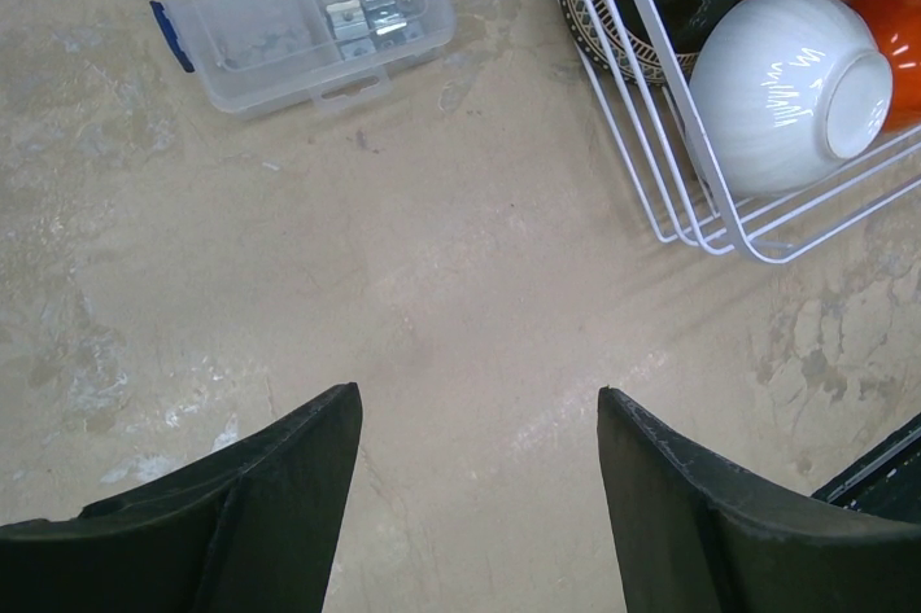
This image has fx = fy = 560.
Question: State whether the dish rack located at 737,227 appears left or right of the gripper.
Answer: Going by the photo, right.

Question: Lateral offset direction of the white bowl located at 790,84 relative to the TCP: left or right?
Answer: Easy: right.

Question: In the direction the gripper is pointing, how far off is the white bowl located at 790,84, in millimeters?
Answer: 190 mm ahead.

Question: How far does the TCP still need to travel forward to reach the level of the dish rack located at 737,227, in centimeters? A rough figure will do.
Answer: Estimated 13 cm.

